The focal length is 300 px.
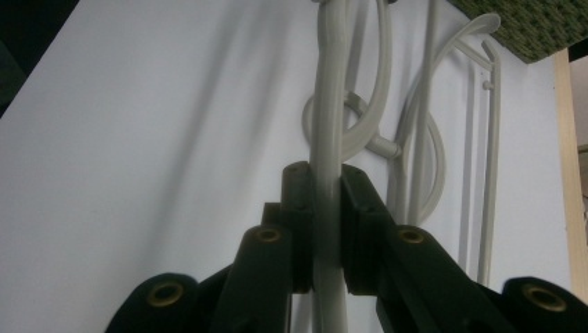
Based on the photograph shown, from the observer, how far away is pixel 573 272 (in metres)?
0.339

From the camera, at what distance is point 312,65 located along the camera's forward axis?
23.3 cm

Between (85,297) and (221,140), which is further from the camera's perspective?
(221,140)

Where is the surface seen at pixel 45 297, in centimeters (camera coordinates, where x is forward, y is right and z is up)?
(13.9, -11.5, -6.1)

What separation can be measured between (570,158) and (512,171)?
14.8 cm

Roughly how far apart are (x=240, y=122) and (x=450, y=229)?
0.200 meters

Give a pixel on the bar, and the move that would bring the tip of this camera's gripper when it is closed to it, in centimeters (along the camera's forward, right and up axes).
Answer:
(326,208), offset (-2.0, 0.1, -0.6)

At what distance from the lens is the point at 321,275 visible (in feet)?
0.301

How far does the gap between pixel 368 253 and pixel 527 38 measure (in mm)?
417

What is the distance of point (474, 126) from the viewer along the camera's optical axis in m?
0.306

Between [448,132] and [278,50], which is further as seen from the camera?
[448,132]

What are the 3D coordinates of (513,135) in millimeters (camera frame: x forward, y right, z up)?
(335, 247, 35)

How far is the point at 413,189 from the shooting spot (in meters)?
0.248

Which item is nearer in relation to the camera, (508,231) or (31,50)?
(31,50)

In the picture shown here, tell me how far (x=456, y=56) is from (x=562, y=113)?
0.205 meters

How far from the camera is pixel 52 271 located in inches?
5.59

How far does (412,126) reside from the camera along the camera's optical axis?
263 mm

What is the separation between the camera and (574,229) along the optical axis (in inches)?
14.39
